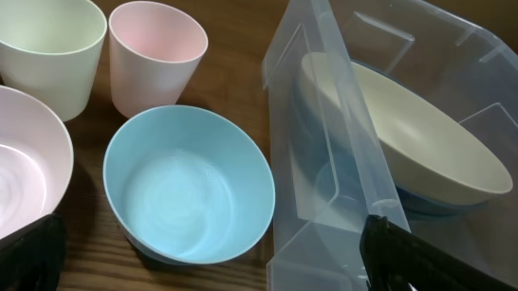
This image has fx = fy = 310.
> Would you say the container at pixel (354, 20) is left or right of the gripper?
right
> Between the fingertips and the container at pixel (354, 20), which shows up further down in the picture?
the fingertips
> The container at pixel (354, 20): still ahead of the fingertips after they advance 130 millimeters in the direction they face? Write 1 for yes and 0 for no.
1
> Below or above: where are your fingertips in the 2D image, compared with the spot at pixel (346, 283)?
above
